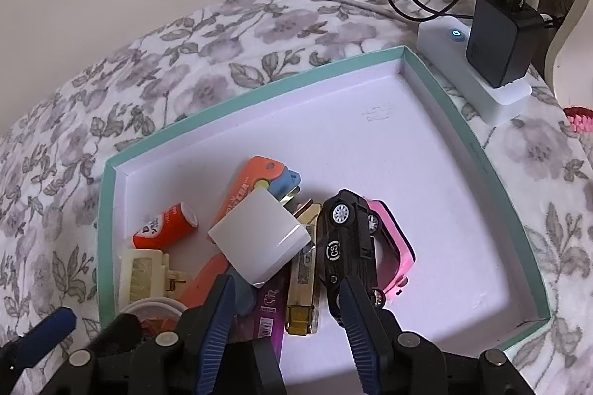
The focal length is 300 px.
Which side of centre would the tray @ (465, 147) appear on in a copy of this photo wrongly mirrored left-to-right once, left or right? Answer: left
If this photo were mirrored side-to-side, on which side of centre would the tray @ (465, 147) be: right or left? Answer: left
